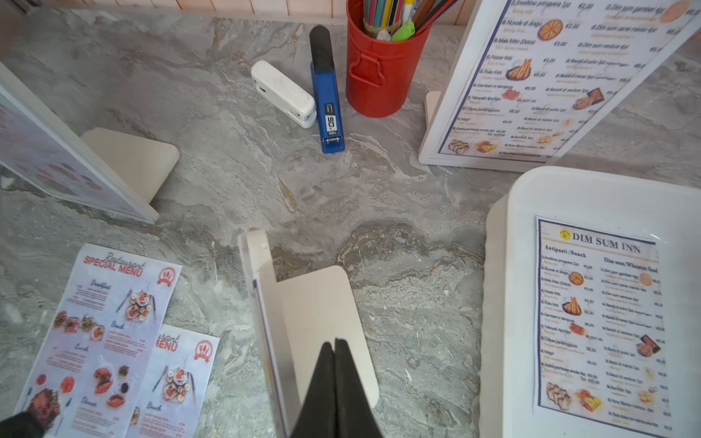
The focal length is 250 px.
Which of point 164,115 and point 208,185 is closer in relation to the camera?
point 208,185

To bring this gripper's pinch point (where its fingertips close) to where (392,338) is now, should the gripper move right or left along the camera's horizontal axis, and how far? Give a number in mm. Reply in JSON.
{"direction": "right", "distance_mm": 65}

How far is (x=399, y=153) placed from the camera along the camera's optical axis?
13.73 inches

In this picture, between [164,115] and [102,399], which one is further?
[164,115]

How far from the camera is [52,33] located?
426 mm

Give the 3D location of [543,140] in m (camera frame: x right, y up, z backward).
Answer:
(0.248, 0.084, -0.291)

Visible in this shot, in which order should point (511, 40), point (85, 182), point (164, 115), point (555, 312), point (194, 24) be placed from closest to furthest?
point (511, 40), point (85, 182), point (555, 312), point (164, 115), point (194, 24)

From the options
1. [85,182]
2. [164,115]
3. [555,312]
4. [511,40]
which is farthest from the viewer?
[164,115]

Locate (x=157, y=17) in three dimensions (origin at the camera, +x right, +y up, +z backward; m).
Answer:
(-0.313, 0.325, -0.429)

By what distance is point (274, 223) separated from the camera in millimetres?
329

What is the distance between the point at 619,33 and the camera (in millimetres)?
203

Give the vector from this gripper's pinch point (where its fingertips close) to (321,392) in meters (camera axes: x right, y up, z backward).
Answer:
(-0.005, 0.005, 0.027)

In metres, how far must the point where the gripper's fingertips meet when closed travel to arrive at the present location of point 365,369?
0.22

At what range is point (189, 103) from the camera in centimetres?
38.2

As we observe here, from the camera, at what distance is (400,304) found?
0.978 feet

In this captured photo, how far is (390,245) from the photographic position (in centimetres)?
31.7

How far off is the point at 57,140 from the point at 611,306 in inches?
23.16

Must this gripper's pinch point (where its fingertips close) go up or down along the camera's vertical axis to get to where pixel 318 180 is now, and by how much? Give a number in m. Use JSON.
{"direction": "up", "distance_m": 0.098}

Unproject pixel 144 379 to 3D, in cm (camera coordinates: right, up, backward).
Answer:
(-22.4, -17.8, -28.6)

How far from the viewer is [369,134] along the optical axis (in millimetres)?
358

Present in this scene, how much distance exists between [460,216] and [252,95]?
34.9cm

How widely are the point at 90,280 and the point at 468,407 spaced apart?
481 millimetres

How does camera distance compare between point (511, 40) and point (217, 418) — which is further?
point (217, 418)

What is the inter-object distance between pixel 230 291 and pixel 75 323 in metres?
0.19

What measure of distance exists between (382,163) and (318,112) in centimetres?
11.1

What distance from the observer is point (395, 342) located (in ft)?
0.94

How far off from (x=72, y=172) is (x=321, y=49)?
0.31 metres
